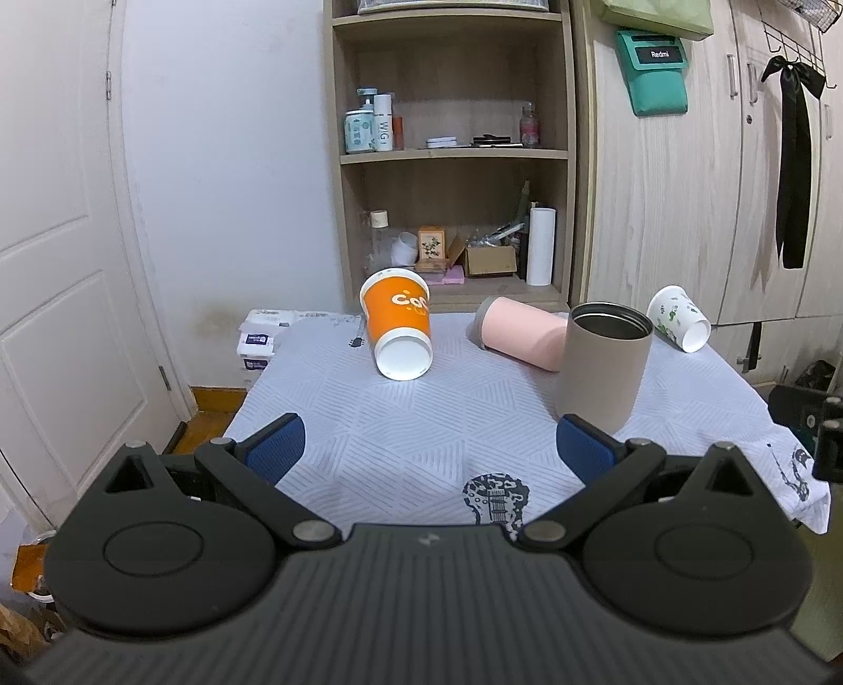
1. the orange cup at (393, 295) how wide
Report lengths in cm.
7.0 centimetres.
2. Could you estimate how far the pink cup at (522, 331) is from the camera? Report lengths in cm.
42.7 centimetres.
3. Please identify which of the orange cup at (393, 295) and the taupe cup at (607, 341) is nearest the camera.
The taupe cup.
